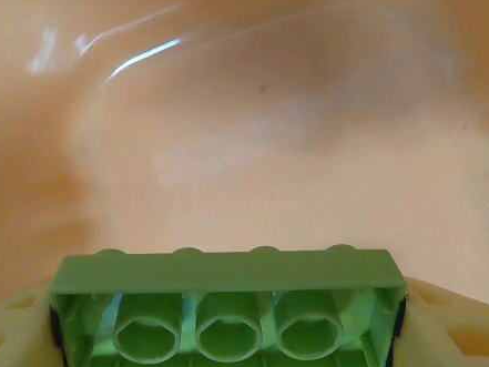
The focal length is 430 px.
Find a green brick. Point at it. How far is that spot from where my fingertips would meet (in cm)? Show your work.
Where the fingertips would meet: at (226, 303), depth ≈ 9.3 cm
Green brick: at (263, 322), depth ≈ 8.0 cm
Ahead = object depth − fingertip depth = 8.0 − 9.3 = -1.3 cm
Right of the fingertips ≈ 0.7 cm
Down from the fingertips ≈ -0.1 cm
Straight-line distance = √(ahead² + right² + down²) = √((-1.3)² + 0.7² + (-0.1)²) = 1.5 cm
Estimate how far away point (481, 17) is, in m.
0.115
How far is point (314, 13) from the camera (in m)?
0.139
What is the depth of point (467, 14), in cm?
11.9
